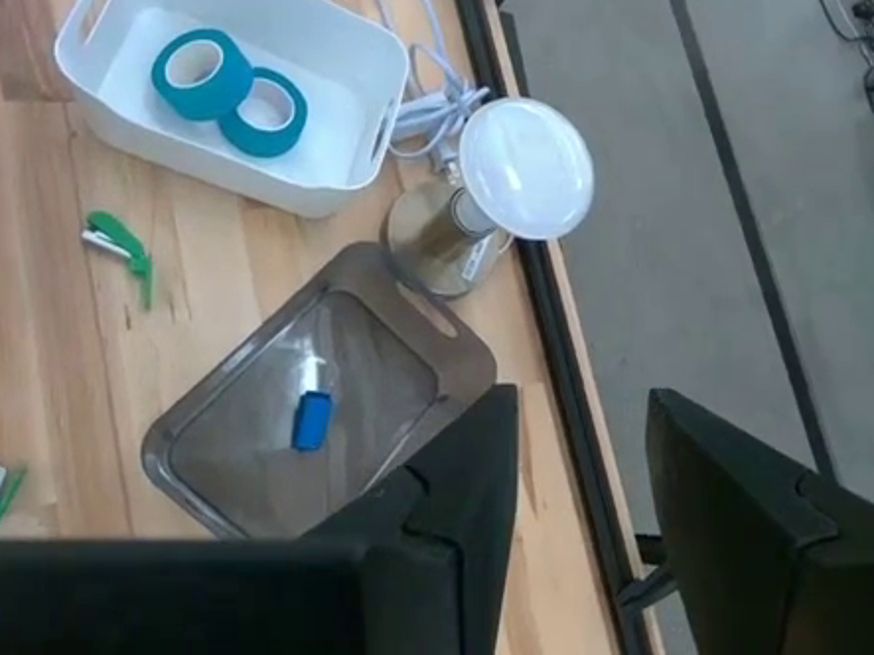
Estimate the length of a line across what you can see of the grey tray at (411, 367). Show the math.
Physical size ≈ 21.0 cm
Edges: (198, 518), (436, 300)
Apparent size = √((436 - 198)² + (518 - 300)²) = 323 px
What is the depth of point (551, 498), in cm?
53.8
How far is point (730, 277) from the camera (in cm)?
205.1
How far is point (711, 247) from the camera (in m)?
2.04
